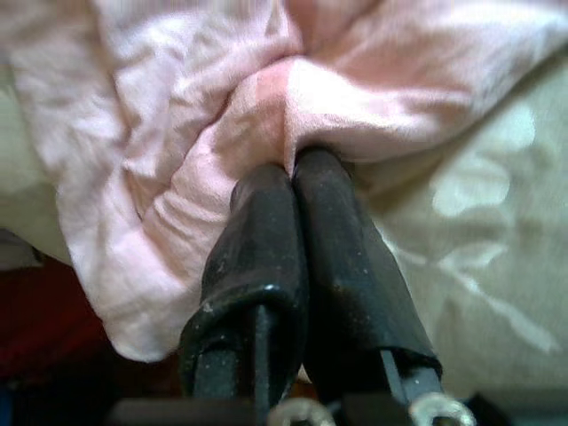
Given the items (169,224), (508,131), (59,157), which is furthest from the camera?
(59,157)

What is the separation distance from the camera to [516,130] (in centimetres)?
8.3

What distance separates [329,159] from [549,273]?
6.1 centimetres

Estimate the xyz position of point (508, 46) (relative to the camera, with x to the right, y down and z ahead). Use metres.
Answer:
(0.050, -0.036, 0.075)

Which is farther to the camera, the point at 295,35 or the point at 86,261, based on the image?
the point at 86,261

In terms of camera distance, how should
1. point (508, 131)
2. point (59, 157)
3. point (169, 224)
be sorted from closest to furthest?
point (508, 131) < point (169, 224) < point (59, 157)

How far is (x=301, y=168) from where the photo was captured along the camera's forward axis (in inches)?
3.36

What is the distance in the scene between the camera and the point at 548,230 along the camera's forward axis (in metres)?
0.09

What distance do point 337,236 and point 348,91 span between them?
0.04 m

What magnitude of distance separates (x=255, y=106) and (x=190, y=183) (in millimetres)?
30

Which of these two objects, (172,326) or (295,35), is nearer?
(295,35)

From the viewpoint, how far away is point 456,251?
0.09 m

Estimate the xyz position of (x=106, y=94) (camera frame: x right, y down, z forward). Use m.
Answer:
(-0.063, -0.043, 0.130)

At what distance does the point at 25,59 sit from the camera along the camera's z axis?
5.31 inches

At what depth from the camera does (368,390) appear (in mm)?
62

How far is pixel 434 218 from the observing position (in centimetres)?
9.1

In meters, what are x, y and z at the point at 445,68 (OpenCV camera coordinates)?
(0.037, -0.032, 0.077)

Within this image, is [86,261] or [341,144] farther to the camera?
[86,261]

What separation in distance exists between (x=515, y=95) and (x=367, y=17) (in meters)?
0.04

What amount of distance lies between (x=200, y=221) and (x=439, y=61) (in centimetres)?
7.4

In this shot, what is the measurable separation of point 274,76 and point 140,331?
0.09 m

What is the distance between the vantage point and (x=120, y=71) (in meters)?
0.12

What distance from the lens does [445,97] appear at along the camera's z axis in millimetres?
80
